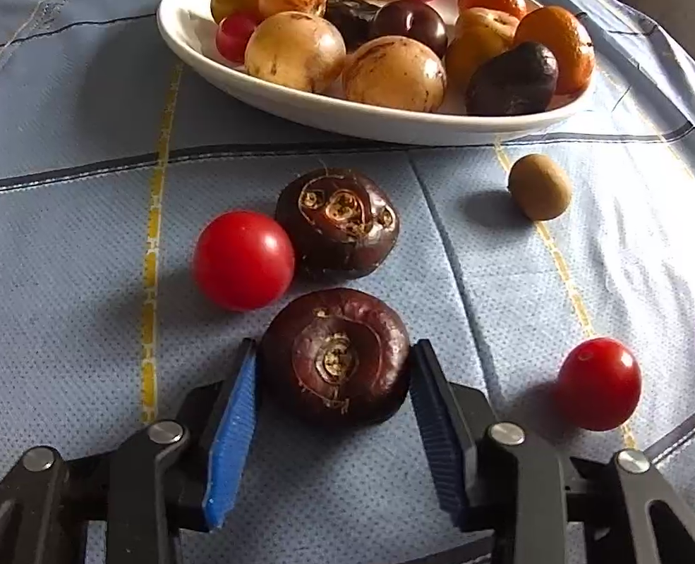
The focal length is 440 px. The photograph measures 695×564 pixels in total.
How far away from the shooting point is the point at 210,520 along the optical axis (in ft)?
0.219

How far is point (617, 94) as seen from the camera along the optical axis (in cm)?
26.0

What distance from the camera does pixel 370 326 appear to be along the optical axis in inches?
4.63

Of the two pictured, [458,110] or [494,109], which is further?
[458,110]

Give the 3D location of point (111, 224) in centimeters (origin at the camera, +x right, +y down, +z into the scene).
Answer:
(-9.0, -2.1, 14.8)

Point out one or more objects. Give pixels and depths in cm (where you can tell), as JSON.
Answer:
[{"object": "small brown round fruit", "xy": [538, 187], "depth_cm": 16.0}, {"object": "white oval dish", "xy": [201, 41]}, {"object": "dark water chestnut", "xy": [334, 352]}, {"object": "red tomato", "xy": [243, 260], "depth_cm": 11.7}]

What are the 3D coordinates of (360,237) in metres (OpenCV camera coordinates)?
(0.004, -0.014, 0.134)

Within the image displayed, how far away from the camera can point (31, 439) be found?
0.341 feet

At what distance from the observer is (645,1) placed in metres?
1.043

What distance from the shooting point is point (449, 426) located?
0.086m

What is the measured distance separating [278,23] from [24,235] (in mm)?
139

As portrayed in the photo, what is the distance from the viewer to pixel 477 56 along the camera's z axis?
7.10 inches

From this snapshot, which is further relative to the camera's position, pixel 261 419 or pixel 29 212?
pixel 29 212

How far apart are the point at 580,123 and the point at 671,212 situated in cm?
7.8

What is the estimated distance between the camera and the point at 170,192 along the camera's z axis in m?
0.159

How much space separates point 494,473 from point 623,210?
0.178 metres

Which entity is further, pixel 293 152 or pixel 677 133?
pixel 677 133

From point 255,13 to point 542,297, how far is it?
7.53 inches
